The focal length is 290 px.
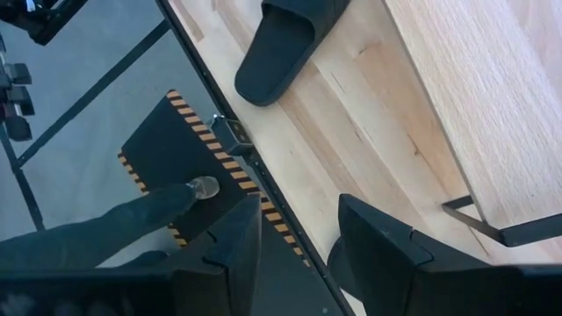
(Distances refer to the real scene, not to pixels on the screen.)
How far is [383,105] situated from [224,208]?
1.088m

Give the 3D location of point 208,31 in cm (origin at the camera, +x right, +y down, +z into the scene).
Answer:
(-11.3, -20.4, 46.5)

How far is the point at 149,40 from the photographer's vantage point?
60.26 inches

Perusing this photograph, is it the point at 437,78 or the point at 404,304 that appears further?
the point at 437,78

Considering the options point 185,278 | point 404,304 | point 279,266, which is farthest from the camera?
point 279,266

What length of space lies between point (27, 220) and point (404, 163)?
7.421 feet

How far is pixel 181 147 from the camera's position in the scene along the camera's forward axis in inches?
56.61

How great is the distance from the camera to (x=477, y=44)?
0.726 ft

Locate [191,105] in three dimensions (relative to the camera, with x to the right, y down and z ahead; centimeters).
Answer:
(-43.2, -25.3, 143.2)

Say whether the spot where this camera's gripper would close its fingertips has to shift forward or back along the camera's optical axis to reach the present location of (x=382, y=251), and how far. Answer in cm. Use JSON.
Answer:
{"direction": "back", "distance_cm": 3.7}

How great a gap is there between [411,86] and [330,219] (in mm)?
205

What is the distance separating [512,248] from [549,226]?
0.505 feet

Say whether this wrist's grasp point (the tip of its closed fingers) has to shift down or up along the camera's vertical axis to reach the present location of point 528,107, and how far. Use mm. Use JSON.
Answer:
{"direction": "up", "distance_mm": 55}

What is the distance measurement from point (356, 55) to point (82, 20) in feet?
6.363

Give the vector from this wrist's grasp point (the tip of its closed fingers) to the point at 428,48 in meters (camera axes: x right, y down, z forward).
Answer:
(0.113, -0.106, 0.123)

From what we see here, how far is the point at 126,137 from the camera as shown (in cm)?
155.2

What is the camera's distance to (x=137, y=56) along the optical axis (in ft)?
5.089

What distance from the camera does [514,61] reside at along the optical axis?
0.214 m

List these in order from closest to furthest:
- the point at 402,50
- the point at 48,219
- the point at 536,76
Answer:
1. the point at 536,76
2. the point at 402,50
3. the point at 48,219

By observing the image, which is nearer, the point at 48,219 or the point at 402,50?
the point at 402,50

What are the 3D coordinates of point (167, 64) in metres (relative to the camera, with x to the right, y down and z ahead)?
(-0.580, -0.480, 1.489)

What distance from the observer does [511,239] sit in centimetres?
21.2

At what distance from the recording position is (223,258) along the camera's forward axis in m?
0.061

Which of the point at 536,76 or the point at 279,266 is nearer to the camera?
the point at 536,76

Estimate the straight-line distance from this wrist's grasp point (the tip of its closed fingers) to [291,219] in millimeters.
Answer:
309

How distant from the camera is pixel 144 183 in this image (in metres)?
1.498

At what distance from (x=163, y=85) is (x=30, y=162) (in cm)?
108.7
